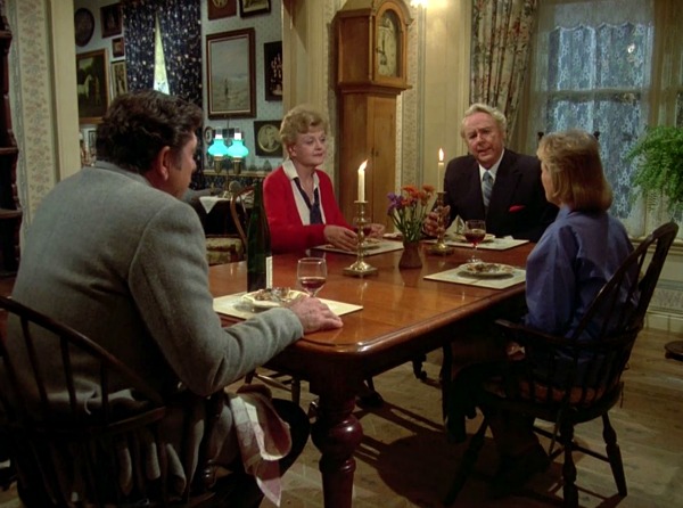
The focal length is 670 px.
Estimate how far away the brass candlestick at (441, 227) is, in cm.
258.4
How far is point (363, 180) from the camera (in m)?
2.004
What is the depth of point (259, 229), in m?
1.844
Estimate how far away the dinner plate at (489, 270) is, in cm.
213.3
